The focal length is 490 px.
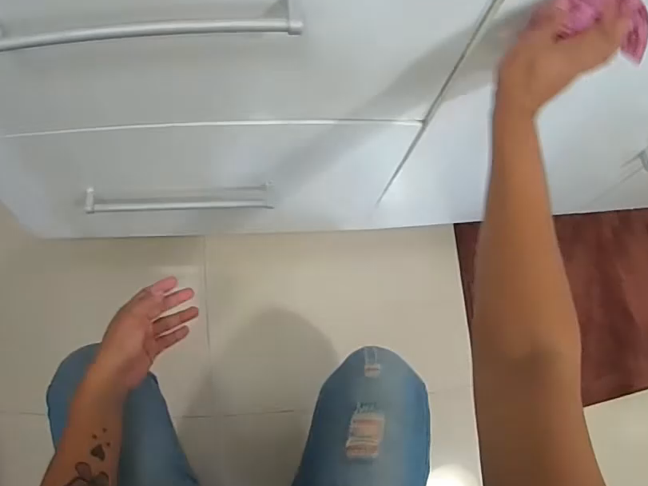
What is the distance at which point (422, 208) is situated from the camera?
2.522 feet

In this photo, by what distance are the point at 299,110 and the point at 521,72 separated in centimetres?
24.9

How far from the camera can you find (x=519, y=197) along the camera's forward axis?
1.212 feet

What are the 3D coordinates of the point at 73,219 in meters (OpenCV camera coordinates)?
(-0.356, -0.028, 0.635)

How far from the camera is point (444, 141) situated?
599 millimetres

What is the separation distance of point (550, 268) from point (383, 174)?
0.364 m

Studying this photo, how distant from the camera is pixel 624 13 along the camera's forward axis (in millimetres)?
338

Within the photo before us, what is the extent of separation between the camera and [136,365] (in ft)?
1.589

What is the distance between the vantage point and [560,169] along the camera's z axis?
834 mm

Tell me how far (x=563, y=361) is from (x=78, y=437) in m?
0.419

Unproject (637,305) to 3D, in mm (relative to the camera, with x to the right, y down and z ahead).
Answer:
(738, 163, 987)

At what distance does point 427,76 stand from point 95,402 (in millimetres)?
466

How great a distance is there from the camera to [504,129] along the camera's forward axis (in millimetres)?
383

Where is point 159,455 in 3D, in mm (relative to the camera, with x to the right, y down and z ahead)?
(-188, 247, 505)

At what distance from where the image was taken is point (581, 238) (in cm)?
104.6

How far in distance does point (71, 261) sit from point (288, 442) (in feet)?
1.665

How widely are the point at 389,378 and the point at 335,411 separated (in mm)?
85

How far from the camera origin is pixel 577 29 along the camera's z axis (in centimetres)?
34.5
